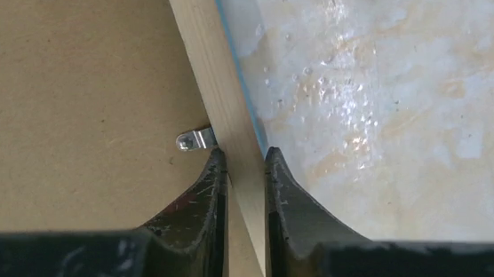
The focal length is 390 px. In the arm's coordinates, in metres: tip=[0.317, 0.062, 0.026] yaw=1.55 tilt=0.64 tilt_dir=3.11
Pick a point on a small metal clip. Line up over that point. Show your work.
Small metal clip: pixel (198, 139)
Spot straight below the gripper: (250, 155)
Offset right in the picture ≈ -0.022 m
Offset up in the picture ≈ 0.003 m
Picture right, in the arm's axes = (cos(yaw), sin(yaw)) = (cos(1.55), sin(1.55)) = (0.021, 1.000)
Picture up, in the arm's axes = (-sin(yaw), cos(yaw)) = (-1.000, 0.021)
Move = offset right × picture right + offset up × picture up = -0.022 × (0.021, 1.000) + 0.003 × (-1.000, 0.021) = (-0.003, -0.022) m
New position = tip + move = (0.317, 0.062) + (-0.003, -0.022) = (0.314, 0.040) m
Length of the move = √((-0.003)² + (-0.022)²) = 0.022 m
Lined up to begin with (within 0.02 m)? 0.022 ≥ 0.02, so no
